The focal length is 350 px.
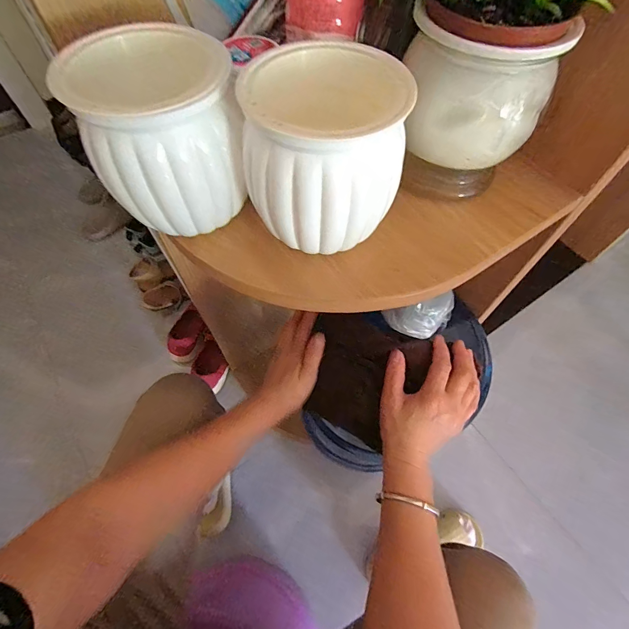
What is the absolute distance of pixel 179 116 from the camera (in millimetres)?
194

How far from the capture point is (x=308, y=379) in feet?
1.39

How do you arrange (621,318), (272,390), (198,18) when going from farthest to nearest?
(621,318) → (272,390) → (198,18)

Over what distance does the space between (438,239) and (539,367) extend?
4.338 ft

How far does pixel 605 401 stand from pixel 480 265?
123.1cm

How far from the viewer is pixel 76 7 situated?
241mm

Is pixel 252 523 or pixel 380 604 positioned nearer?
pixel 380 604

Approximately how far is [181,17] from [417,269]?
276 millimetres

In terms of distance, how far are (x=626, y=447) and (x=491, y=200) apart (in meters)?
1.17

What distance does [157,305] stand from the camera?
38.24 inches

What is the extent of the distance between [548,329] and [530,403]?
0.29 m

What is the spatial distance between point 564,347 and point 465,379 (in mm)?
1178

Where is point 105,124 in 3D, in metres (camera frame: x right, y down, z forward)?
(-0.117, -0.107, 0.195)

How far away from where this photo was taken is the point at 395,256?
27.1 centimetres

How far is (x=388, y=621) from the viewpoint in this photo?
307 mm

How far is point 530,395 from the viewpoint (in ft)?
4.33

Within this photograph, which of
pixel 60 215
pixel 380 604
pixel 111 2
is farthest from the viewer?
pixel 60 215

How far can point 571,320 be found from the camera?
50.61 inches

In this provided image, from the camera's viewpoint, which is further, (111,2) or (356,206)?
(111,2)

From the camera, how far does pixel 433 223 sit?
283mm

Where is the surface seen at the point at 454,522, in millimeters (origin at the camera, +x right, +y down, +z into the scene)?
(284, 424, 708)

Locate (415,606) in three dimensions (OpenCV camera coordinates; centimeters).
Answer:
(9.0, 26.0, 31.0)

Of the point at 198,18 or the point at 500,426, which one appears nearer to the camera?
the point at 198,18
